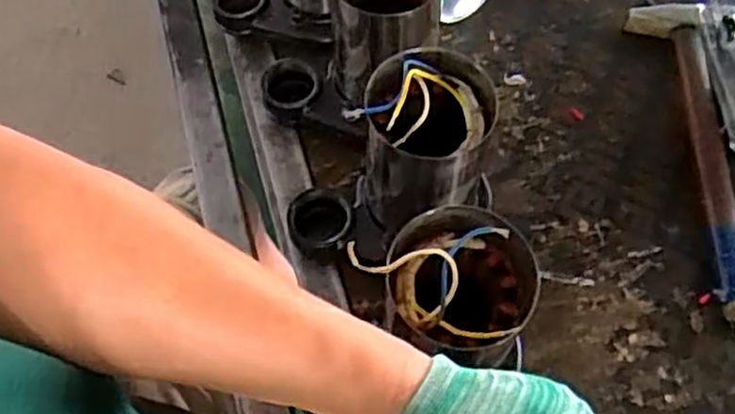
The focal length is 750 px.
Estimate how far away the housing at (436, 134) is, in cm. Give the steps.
Endpoints: (386, 60), (386, 245)
Physical span: about 14.3 cm
Apparent span = 245 - 60 = 185 px
Depth = focal length * physical span / apparent span = 750 * 14.3 / 185 = 58.0 cm
